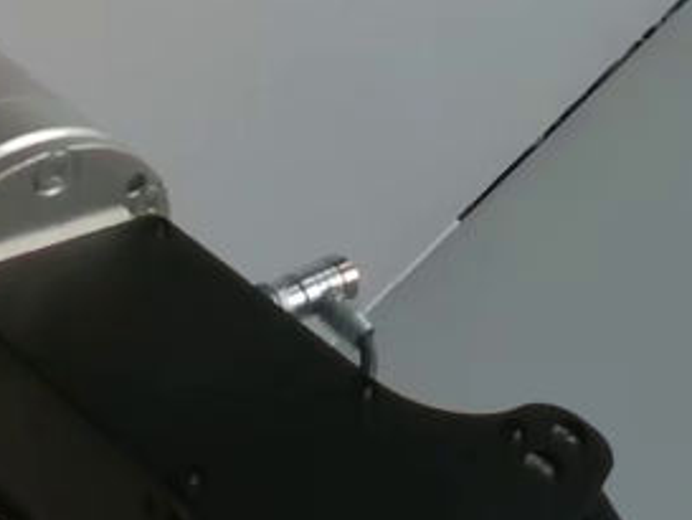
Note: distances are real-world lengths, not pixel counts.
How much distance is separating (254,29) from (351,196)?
11.9 cm

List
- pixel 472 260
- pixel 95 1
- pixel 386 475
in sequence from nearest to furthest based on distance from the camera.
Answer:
pixel 386 475, pixel 95 1, pixel 472 260

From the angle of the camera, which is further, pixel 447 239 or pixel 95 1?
pixel 447 239

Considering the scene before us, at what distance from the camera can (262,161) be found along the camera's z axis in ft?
2.738

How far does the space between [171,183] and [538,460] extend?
602 millimetres

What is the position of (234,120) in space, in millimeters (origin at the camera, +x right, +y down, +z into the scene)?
(-58, -73, 818)

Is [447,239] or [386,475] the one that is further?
[447,239]

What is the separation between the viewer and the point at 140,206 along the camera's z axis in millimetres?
265

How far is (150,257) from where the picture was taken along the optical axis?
0.835 feet

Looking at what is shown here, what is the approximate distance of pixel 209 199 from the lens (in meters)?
0.828

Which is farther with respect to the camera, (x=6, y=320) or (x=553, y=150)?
(x=553, y=150)

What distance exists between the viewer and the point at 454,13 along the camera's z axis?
856 millimetres

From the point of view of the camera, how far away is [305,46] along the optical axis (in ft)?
2.692

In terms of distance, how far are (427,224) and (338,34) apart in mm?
137

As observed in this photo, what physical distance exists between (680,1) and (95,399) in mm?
762

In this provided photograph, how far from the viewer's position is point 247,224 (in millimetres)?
845

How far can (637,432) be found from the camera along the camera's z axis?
0.750 metres

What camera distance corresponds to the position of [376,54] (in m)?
0.843

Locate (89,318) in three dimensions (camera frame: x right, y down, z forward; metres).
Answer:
(-0.038, 0.009, 0.241)

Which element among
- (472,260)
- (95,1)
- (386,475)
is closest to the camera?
(386,475)

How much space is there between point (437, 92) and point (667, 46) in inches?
5.91

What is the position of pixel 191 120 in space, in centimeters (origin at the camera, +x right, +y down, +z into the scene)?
(-7.9, -7.2, 80.5)

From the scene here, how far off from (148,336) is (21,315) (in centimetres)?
1.9
